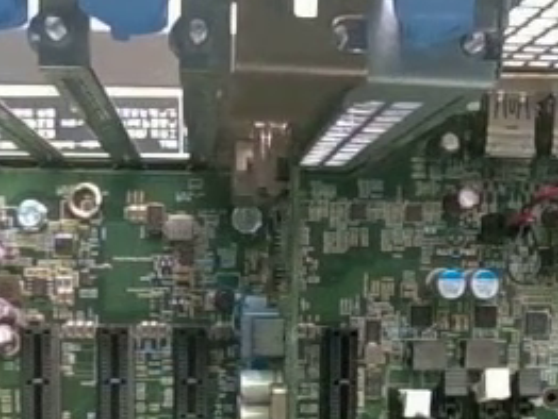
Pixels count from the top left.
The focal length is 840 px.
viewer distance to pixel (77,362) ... 8.9 inches
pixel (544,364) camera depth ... 9.3 inches
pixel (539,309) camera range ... 9.4 inches
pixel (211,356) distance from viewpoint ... 9.0 inches
